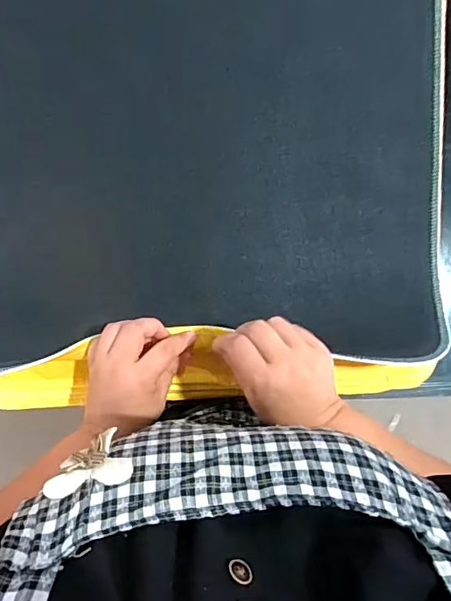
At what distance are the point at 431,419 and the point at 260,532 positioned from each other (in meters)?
1.338

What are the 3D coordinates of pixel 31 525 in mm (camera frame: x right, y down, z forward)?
(-103, 119, 227)

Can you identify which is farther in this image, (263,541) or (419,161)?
(419,161)

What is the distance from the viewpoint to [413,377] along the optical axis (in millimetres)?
505

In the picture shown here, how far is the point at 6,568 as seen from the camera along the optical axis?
0.648 feet

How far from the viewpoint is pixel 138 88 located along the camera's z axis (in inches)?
20.88

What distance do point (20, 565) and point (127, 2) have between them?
538 mm

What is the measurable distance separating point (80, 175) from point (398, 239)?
33.1cm

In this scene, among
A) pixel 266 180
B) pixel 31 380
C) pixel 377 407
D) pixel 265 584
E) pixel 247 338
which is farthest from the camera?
pixel 377 407

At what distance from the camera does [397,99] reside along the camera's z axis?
1.679 ft

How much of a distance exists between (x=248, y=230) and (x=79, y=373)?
23.0 centimetres

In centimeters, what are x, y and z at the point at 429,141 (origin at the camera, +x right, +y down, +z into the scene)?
(19.4, -14.8, 51.1)

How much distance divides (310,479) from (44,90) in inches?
18.07

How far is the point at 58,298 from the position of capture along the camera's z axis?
1.615ft

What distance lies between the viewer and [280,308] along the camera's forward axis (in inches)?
19.59

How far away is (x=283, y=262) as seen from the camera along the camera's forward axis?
0.503 metres

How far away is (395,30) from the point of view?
0.515m

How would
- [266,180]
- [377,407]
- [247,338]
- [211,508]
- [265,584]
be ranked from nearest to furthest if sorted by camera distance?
[265,584] < [211,508] < [247,338] < [266,180] < [377,407]

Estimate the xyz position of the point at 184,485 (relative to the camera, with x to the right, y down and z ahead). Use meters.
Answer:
(-0.023, 0.101, 0.244)

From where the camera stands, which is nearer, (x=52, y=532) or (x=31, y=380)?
(x=52, y=532)

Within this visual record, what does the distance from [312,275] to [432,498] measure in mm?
273

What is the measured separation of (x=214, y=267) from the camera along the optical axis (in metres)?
0.518
